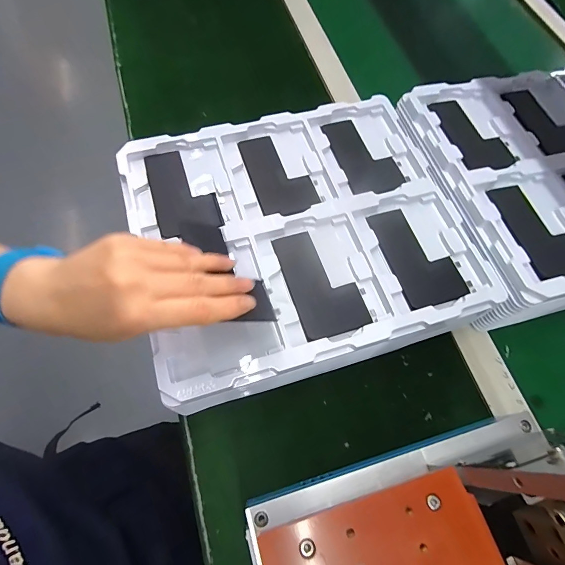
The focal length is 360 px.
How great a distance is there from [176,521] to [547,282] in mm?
424

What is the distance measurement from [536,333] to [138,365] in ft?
1.608

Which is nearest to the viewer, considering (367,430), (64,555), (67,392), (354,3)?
(64,555)

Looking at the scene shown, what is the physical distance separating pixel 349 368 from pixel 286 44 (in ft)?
1.867

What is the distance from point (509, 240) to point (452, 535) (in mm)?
261

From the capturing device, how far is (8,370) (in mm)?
412

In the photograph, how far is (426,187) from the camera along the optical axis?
382 mm

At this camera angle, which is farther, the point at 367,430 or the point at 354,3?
the point at 354,3

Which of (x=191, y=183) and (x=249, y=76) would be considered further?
(x=249, y=76)

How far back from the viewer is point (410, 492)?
23.0 centimetres

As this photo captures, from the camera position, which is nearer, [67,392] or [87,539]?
[87,539]

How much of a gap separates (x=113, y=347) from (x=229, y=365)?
252 mm

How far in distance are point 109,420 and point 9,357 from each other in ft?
0.465

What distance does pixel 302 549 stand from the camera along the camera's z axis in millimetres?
212

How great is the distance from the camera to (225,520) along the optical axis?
0.304m

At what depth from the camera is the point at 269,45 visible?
2.051 ft

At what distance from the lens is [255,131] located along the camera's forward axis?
0.406 metres

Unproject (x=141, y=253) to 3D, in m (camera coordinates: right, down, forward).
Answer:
(-0.092, -0.018, 0.232)

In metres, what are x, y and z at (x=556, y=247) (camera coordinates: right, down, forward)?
(0.270, -0.034, 0.358)

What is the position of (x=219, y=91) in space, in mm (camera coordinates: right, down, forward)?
(-114, -342, 649)

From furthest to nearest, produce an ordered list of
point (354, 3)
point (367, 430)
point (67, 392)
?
point (354, 3) → point (67, 392) → point (367, 430)

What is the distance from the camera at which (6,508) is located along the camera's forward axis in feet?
0.659

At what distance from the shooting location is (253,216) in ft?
1.162
